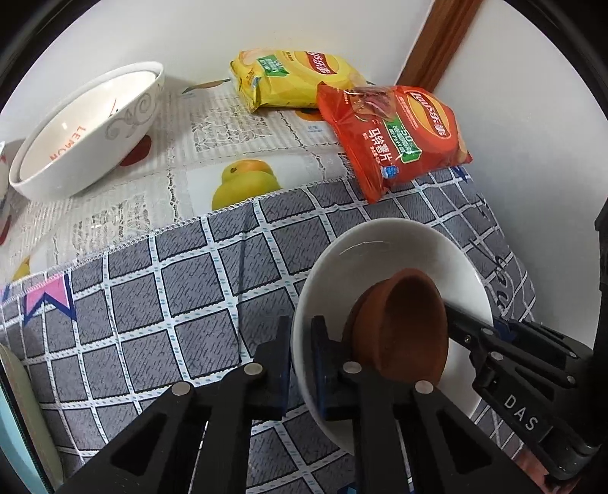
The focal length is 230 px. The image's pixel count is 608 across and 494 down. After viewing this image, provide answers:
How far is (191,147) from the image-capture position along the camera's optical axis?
0.601 ft

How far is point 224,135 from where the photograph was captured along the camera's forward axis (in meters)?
0.195

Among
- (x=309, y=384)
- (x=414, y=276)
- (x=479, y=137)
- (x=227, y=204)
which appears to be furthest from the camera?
(x=479, y=137)

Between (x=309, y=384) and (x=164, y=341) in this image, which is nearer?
(x=309, y=384)

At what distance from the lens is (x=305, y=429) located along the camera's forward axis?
0.117m

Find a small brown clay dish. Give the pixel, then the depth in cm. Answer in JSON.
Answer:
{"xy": [403, 319], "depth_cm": 12.0}

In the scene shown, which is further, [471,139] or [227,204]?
[471,139]

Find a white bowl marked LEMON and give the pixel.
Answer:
(87, 129)

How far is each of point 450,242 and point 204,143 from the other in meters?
0.217

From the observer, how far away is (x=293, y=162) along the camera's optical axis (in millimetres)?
186

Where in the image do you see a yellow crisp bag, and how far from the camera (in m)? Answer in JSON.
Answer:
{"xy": [296, 76], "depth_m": 0.188}

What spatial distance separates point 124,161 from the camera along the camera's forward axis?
0.543ft

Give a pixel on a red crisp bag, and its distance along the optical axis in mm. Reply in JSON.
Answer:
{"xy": [395, 141], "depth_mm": 164}

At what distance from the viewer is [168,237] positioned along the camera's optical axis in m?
0.144

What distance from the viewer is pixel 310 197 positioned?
17.5 centimetres

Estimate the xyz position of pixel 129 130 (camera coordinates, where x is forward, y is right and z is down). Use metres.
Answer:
(0.124, -0.134, -0.106)

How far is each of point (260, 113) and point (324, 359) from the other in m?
0.250

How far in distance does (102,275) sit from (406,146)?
26.0cm

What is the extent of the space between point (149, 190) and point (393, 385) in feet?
0.652

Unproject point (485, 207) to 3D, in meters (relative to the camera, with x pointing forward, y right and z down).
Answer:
(0.235, 0.250, -0.077)

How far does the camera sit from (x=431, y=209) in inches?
8.17
